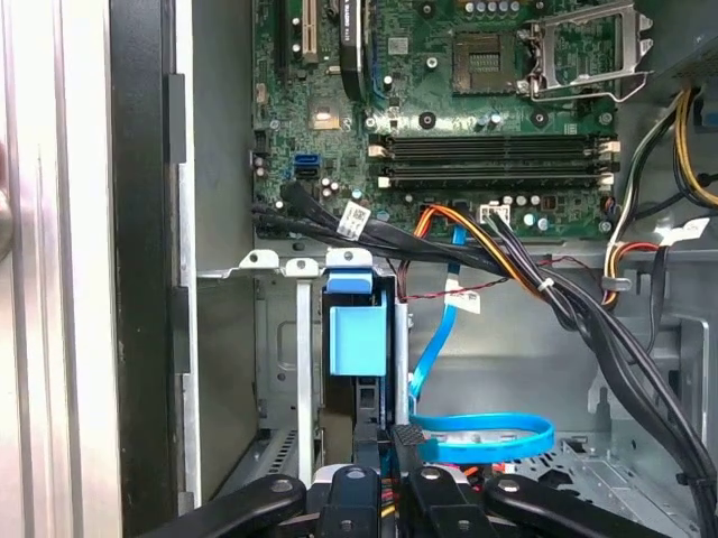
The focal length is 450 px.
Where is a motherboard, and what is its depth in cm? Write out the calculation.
Location: (395, 105)
Opposite edges: (254, 117), (614, 120)
Size in the image = √((614 − 254)² + (120 − 117)²) = 360 px
Actual size ≈ 24.2 cm
Depth = focal length × actual size ÷ size in the image = 450 × 24.2 ÷ 360 = 30.2 cm
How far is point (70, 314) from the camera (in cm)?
34.2
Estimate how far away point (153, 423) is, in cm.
15.7
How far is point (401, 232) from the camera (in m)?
0.236
